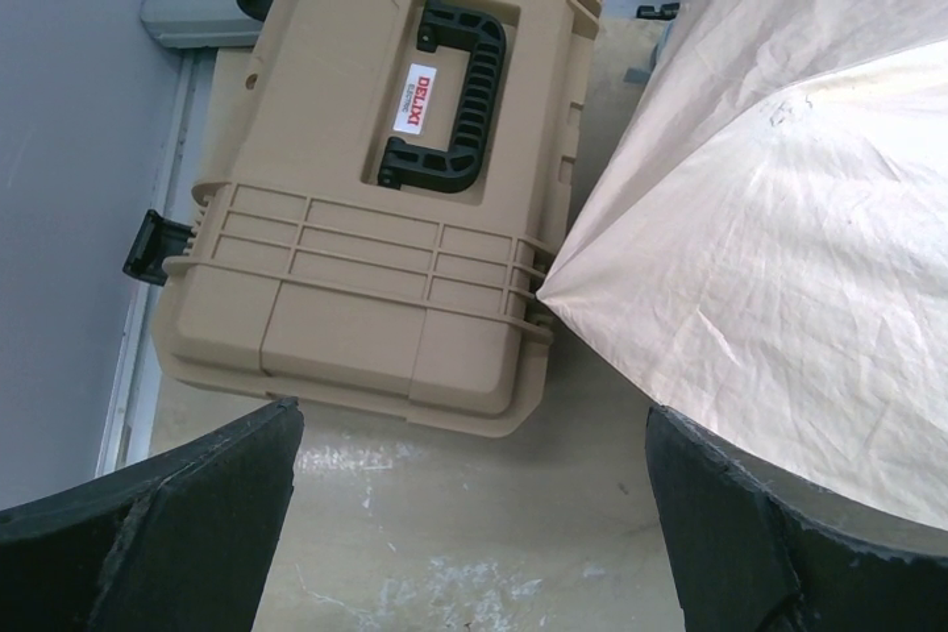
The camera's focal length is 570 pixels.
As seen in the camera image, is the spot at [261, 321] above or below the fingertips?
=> Above
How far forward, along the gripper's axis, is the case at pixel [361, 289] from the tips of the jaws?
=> Roughly 15.9 cm
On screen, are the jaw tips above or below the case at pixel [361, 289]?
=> Below
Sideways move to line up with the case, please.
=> 7.7 cm left
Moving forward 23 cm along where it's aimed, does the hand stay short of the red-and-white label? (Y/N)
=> Y
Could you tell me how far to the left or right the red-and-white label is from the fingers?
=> 5.1 cm left
